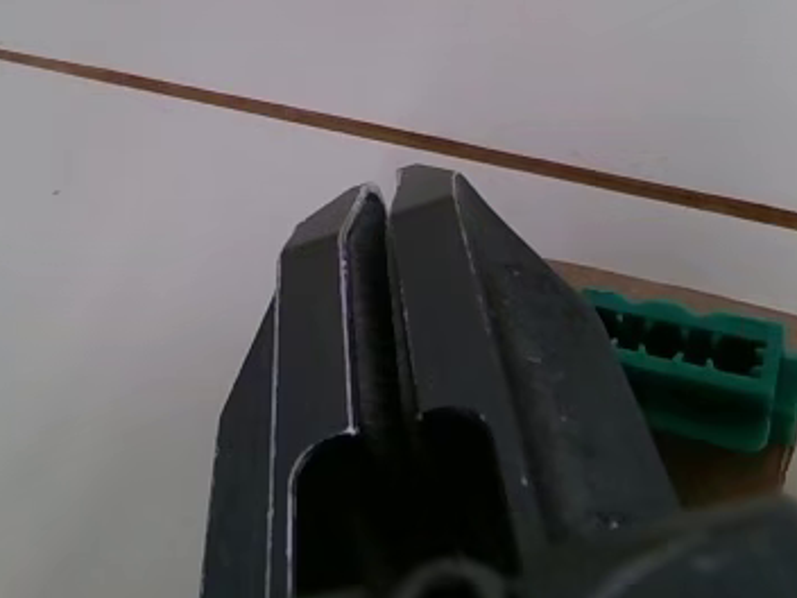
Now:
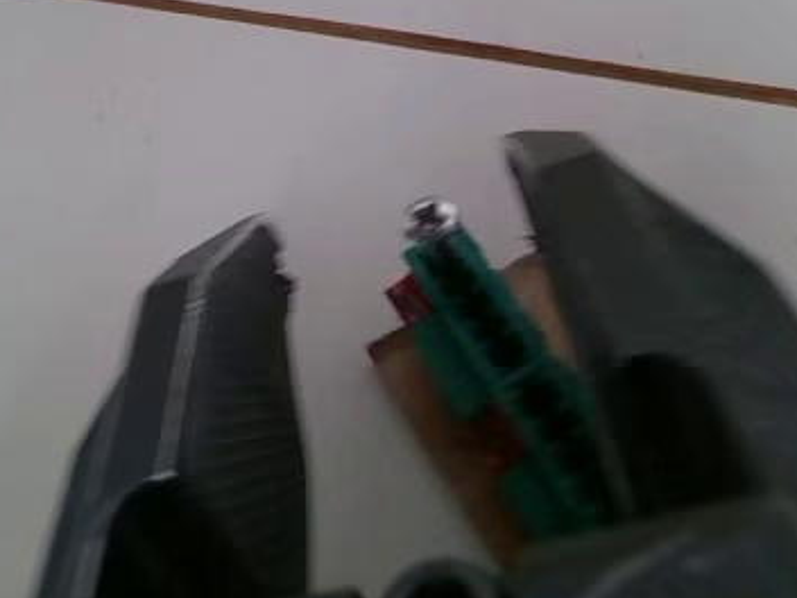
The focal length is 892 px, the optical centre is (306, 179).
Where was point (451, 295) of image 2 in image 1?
moved
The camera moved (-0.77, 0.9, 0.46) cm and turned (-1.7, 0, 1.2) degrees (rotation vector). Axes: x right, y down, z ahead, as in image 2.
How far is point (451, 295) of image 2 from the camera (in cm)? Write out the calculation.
Match in image 1: it moved, so can't triangulate
Estimated depth ≈ 9.2 cm
